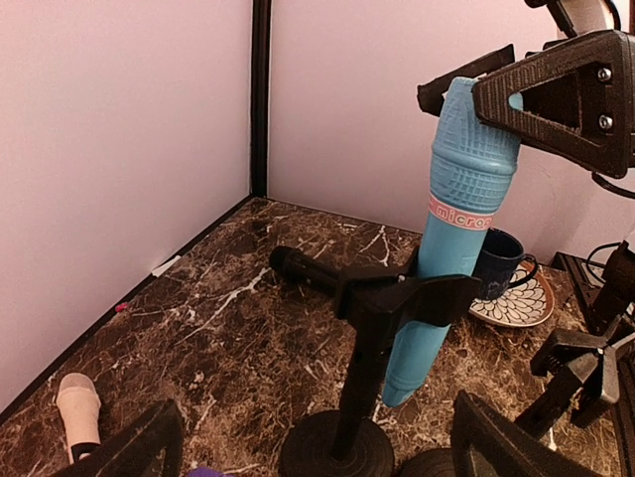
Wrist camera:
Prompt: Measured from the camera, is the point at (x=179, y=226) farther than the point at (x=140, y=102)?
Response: Yes.

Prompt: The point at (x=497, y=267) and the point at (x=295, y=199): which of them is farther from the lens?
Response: point at (x=295, y=199)

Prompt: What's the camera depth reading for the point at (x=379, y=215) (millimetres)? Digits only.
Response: 758

